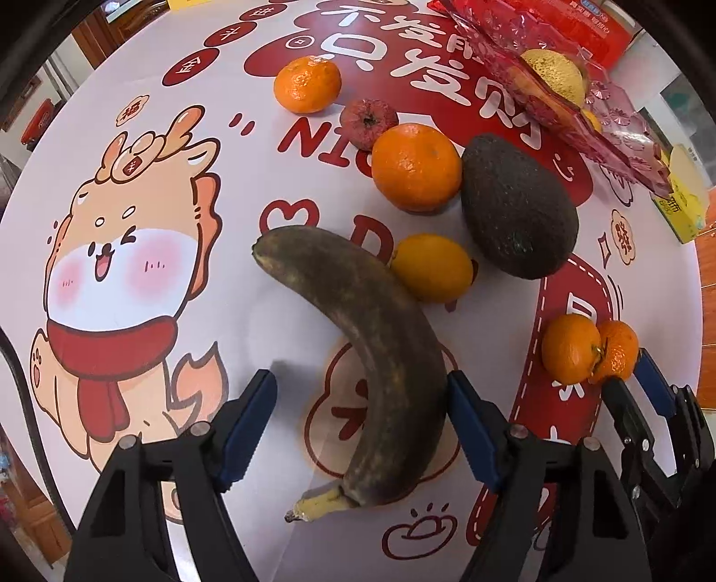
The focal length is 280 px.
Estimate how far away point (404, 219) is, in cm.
13.8
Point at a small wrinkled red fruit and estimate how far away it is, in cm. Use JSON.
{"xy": [368, 122], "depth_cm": 11.9}
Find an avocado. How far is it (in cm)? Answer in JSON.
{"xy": [518, 206], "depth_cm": 9.4}
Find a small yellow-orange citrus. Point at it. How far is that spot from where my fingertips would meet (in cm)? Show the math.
Where the fingertips would meet: at (355, 375), depth ≈ 13.1 cm
Small yellow-orange citrus: at (431, 267), depth ≈ 10.8 cm
Forward = object depth − fingertip depth = 10.8 − 13.1 = -2.3 cm
Right of the fingertips ≈ 3.1 cm
Down from the fingertips ≈ -4.9 cm
Distance = √(forward² + right² + down²) = √((-2.3)² + 3.1² + (-4.9)²) = 6.2 cm
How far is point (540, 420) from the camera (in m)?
0.13
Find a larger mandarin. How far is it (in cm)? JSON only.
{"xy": [416, 166], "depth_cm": 10.6}
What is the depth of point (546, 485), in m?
0.12
